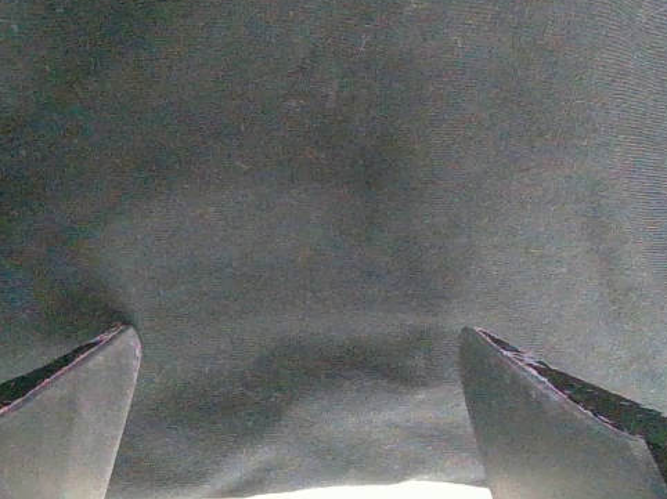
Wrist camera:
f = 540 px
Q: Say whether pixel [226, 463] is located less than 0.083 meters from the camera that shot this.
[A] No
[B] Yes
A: A
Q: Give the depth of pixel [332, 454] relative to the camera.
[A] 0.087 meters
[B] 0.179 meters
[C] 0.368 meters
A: B
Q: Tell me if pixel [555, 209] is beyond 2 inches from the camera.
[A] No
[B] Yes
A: B
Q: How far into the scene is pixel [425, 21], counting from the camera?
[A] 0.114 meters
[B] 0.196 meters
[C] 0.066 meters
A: A
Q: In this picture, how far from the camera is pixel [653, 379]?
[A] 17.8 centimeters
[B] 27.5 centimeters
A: A
